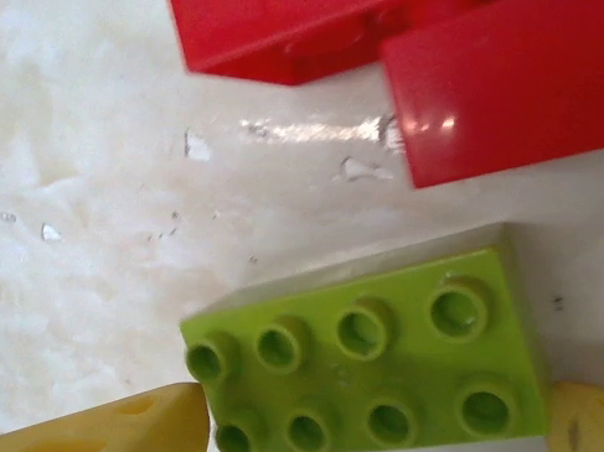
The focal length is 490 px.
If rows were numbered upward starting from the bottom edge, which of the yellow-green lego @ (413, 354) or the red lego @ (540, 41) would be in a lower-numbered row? the yellow-green lego
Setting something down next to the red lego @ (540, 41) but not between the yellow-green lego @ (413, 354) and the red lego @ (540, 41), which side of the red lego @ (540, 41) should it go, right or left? right
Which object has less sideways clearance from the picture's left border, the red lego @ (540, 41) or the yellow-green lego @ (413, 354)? the yellow-green lego
